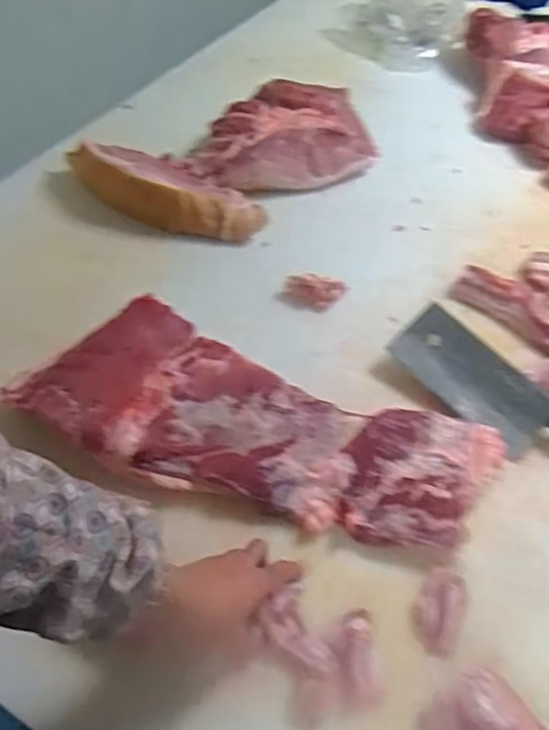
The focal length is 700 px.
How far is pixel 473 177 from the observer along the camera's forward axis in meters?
1.258

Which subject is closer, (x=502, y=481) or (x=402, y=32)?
(x=502, y=481)

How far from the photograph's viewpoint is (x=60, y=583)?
0.509 m

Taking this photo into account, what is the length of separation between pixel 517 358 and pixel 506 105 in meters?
0.604

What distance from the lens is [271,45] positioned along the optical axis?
1.563 m

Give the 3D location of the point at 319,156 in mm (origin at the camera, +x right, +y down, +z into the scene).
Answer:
(78, -365, 1196)

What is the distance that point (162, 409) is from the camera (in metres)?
0.887

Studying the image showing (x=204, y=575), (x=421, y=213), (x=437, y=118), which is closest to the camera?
(x=204, y=575)

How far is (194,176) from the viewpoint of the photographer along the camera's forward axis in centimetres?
118.2

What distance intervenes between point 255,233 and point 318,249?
4.29 inches

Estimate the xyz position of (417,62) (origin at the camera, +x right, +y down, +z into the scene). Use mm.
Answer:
(319, -674, 1500)

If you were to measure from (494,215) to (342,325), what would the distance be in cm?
38.2

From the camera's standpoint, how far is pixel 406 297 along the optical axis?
106.7 cm

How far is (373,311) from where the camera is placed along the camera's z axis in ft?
3.458

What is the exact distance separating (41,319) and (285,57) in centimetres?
91.3

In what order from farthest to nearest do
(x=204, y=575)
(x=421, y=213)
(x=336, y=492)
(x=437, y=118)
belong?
(x=437, y=118)
(x=421, y=213)
(x=336, y=492)
(x=204, y=575)

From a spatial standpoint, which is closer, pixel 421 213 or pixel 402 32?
pixel 421 213

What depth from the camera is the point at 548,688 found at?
0.719m

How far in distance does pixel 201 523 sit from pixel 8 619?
339 millimetres

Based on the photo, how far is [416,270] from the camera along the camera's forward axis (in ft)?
3.622

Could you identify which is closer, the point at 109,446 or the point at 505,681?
the point at 505,681

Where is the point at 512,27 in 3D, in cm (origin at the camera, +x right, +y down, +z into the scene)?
(50.8, -72.1, 142.3)

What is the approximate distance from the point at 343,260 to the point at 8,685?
0.739m
